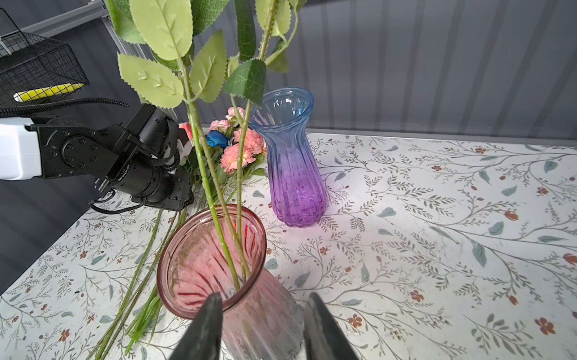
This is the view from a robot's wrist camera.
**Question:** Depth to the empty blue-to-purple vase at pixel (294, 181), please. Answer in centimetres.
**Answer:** Around 38.8 centimeters.

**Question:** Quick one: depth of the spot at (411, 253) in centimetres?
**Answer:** Around 40.2 centimeters.

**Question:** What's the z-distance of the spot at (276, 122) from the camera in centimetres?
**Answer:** Around 38.0 centimeters.

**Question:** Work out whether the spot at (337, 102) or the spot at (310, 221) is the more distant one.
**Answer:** The spot at (337, 102).

